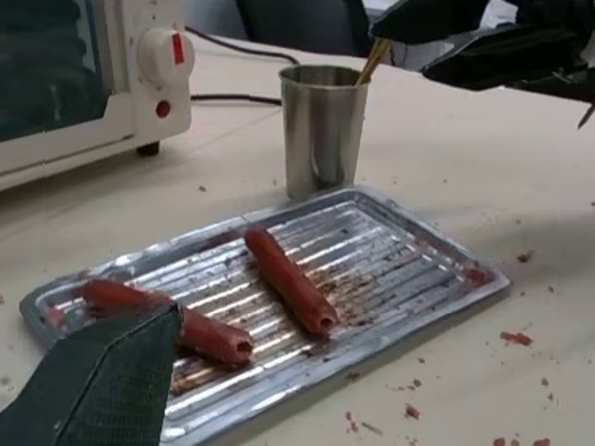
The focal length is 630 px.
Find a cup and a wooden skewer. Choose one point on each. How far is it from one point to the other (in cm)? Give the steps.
Cup: at (322, 96), depth: about 39.6 cm
Wooden skewer: at (381, 47), depth: about 36.7 cm
Offset across the image: about 4.1 cm
Depth offset = 39.6 - 36.7 = 2.9 cm
Total distance = sqrt(offset across the image^2 + depth offset^2) = sqrt(4.1^2 + 2.9^2) = 5.0 cm
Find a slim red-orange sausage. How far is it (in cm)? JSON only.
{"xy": [311, 307], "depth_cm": 30.3}
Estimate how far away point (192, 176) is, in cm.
46.1
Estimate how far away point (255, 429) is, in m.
0.243
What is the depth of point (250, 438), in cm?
23.9
